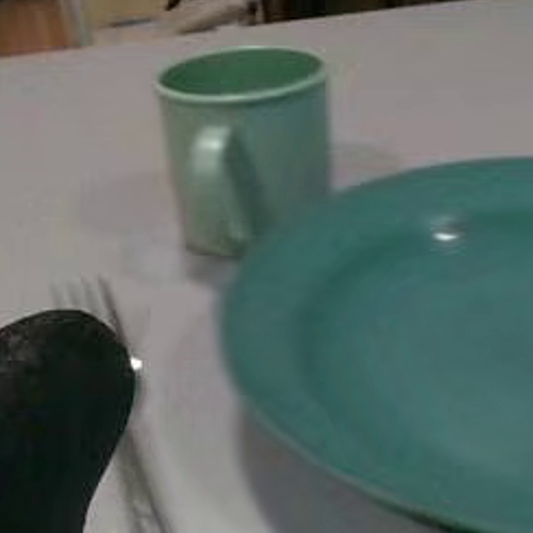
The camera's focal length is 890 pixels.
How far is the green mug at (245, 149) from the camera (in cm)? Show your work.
Real size ≈ 7.2 cm
Opposite edges: (169, 162), (328, 136)
Size in pixels = √((328 − 169)² + (162 − 136)²) = 161 px
Distance from the camera = focal length × real size / size in pixels = 890 × 7.2 / 161 = 39.8 cm
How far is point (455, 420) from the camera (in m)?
0.288
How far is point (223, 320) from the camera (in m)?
0.300
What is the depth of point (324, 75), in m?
0.382
